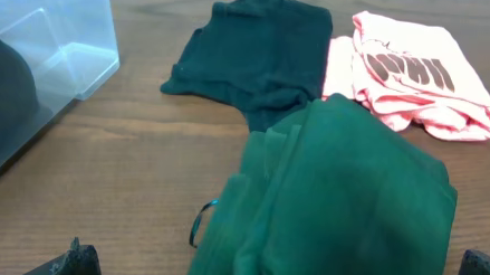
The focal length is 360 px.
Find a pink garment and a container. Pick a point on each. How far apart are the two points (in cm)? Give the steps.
Pink garment: at (399, 68), depth ≈ 32.3 cm
Container: at (21, 57), depth ≈ 24.8 cm
Difference across the image ≈ 28.5 cm
Depth difference = 32.3 - 24.8 = 7.5 cm
Straight-line distance = √(difference across the image² + depth difference²) = √(28.5² + 7.5²) = 29.5 cm
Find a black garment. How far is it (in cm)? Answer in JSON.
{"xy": [250, 66], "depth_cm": 36.3}
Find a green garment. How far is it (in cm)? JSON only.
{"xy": [317, 267], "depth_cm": 17.1}
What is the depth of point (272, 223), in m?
0.172
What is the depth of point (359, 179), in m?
0.200
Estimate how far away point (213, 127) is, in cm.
32.7
